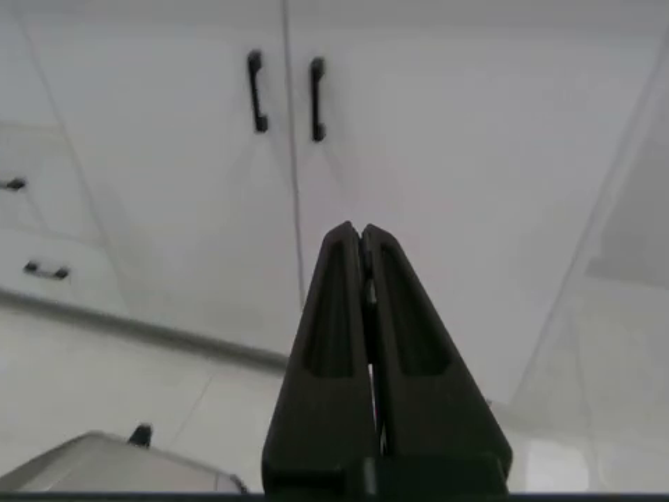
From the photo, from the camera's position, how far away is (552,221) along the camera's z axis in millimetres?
556

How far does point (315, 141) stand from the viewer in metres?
0.573

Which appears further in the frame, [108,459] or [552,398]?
[552,398]

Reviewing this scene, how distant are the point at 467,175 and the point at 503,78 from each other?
11.8 cm

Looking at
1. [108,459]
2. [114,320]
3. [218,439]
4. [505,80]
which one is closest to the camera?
[505,80]

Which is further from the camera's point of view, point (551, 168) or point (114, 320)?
point (114, 320)

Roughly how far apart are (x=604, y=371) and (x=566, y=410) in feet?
0.458

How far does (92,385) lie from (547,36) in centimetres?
101.8

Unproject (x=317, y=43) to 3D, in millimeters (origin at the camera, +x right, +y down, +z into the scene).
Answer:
(-21, -236, 515)

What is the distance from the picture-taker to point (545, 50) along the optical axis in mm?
453

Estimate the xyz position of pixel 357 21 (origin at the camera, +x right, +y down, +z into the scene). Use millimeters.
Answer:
(24, -248, 490)

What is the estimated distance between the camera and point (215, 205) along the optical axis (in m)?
0.708

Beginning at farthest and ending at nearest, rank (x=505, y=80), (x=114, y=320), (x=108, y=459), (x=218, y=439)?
1. (x=114, y=320)
2. (x=218, y=439)
3. (x=108, y=459)
4. (x=505, y=80)

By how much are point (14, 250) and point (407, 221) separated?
85.2 centimetres

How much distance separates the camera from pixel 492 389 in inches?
30.30

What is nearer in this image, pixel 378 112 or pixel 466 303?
pixel 378 112

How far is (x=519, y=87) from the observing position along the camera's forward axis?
18.87 inches

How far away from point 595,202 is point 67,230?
879 millimetres

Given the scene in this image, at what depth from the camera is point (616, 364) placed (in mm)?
960

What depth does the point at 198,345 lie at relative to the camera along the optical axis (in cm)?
101.9

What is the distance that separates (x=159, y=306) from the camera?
0.916 m

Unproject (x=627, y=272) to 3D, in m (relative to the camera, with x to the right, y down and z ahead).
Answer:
(0.775, 0.058, 1.207)

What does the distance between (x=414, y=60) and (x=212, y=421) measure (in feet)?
2.458
